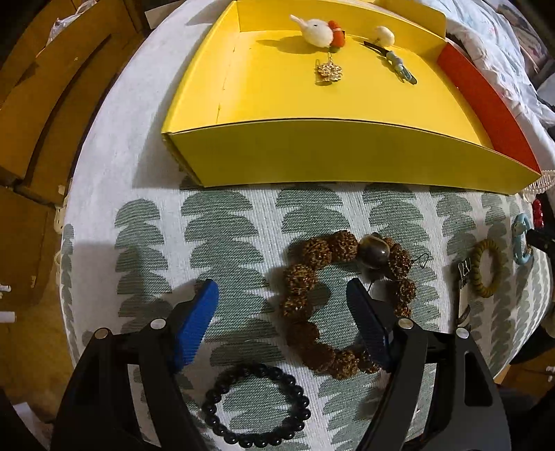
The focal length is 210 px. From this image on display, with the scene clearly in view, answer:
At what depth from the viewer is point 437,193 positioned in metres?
0.140

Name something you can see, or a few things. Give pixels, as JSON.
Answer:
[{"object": "rough brown seed-bead bracelet", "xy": [305, 278]}]

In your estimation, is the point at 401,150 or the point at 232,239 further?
the point at 232,239

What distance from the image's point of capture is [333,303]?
0.125m

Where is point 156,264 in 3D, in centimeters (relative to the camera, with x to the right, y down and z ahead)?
(-7.9, 2.5, 12.1)

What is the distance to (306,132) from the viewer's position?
8.7cm

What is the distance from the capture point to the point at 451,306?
0.406 ft

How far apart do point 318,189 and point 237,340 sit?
0.110m

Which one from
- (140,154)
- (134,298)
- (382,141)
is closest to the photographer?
(382,141)

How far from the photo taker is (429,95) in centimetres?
15.9

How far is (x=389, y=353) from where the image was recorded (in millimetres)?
61

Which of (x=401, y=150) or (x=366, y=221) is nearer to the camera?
(x=401, y=150)

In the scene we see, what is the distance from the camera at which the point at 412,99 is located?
154 mm

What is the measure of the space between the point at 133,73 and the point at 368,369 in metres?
0.388

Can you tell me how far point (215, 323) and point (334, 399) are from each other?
0.315ft

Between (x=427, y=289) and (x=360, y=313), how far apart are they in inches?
3.20

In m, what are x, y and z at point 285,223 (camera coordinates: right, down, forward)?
(0.004, -0.002, 0.134)

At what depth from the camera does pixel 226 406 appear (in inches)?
3.81
